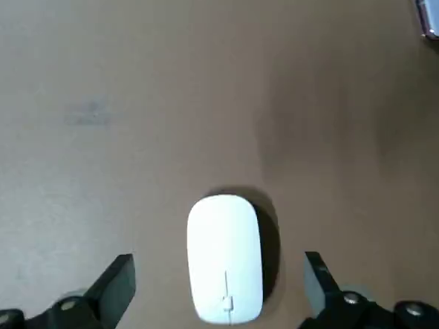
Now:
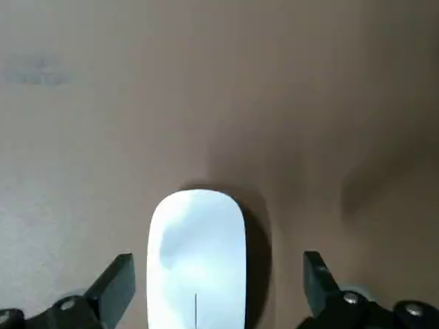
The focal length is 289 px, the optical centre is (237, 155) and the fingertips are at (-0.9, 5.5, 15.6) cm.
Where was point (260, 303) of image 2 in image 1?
[272, 282]
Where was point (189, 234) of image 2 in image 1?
[217, 229]
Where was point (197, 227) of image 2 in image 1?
[222, 224]
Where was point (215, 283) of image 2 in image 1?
[236, 267]
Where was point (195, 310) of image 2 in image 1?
[225, 284]
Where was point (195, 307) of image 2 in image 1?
[225, 283]
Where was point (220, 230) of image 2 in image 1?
[238, 226]
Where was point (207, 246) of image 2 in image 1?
[229, 239]
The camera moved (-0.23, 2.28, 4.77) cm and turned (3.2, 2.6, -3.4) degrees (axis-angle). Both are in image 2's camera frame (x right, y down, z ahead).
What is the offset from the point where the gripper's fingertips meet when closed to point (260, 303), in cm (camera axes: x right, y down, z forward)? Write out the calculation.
Match in image 1: (272, 282)
Lens distortion: small
With the camera's turn undone = (272, 282) rotated by (-3.2, -2.6, 3.4) degrees = (251, 303)
Shift in x = 251 - 260 = -9 px, too small to triangulate
Depth ≈ 18.6 cm
Right of the camera ≈ 1.5 cm
Down from the camera ≈ 9.7 cm
From the fingertips = (right, down, depth) - fingertips = (1.5, 9.7, 18.6) - (-0.9, 5.5, 15.6) = (2.4, 4.2, 3.0) cm
Would closing now pinch that exact spot? no
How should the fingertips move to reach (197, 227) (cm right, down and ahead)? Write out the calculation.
Match in image 1: (222, 224)
Lens distortion: small, but the shift is too small to rely on once the turn is undone
Depth ≈ 16.5 cm
Right of the camera = (x - centre x) · depth / focal length = (197 - 237) · 16.5 / 289 = -2.3 cm
Down from the camera = (y - centre y) · depth / focal length = (227 - 155) · 16.5 / 289 = 4.1 cm
From the fingertips = (right, down, depth) - fingertips = (-2.3, 4.1, 16.5) - (-0.9, 5.5, 15.6) = (-1.4, -1.4, 0.9) cm
Would closing now pinch that exact spot? maybe
